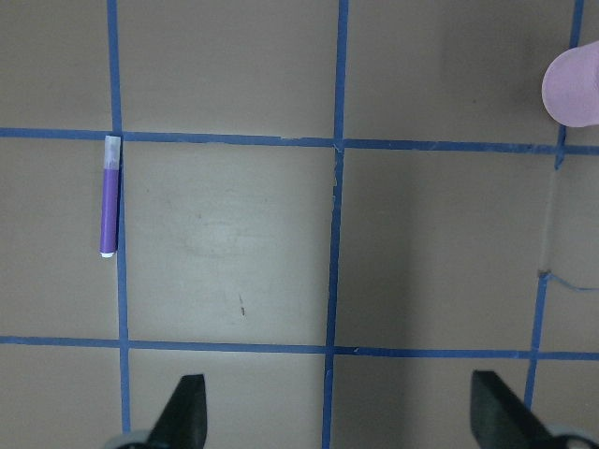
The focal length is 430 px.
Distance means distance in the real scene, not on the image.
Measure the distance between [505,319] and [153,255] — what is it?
413mm

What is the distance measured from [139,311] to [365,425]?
0.303 meters

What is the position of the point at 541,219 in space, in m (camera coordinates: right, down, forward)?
(0.268, -0.008, 0.486)

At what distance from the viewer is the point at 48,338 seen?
20.08 inches

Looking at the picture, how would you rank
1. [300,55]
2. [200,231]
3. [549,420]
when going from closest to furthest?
[300,55] → [200,231] → [549,420]

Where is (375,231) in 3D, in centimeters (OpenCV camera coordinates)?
(8.3, 0.6, 48.9)

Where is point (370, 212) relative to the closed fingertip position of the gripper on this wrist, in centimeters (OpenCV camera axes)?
(6.4, -7.3, 32.5)

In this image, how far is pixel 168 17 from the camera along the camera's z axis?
452 millimetres

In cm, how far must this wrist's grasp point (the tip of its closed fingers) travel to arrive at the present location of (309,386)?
38.3

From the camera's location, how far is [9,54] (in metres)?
0.459

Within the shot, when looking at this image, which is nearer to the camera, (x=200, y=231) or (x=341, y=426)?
(x=200, y=231)

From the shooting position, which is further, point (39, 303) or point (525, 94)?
point (39, 303)

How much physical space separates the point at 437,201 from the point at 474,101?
0.113 metres

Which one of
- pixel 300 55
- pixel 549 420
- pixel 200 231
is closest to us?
pixel 300 55

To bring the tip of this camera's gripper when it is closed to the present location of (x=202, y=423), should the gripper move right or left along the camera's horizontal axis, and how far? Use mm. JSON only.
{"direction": "left", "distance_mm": 44}

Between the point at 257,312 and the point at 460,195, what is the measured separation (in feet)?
0.870

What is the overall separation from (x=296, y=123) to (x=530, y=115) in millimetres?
253

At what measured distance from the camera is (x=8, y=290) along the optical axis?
1.642 feet

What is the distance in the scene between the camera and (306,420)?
1.728 ft

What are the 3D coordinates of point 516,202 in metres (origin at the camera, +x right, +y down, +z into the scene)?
(0.238, -0.026, 0.483)

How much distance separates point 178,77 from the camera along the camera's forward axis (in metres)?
0.462

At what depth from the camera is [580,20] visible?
1.481 feet

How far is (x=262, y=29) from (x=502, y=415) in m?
0.433

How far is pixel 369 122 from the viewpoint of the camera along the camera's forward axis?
1.539ft

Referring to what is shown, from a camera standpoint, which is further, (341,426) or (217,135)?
(341,426)

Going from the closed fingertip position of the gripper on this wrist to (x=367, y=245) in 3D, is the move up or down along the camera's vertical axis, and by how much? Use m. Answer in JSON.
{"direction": "up", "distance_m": 0.036}

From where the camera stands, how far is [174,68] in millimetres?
461
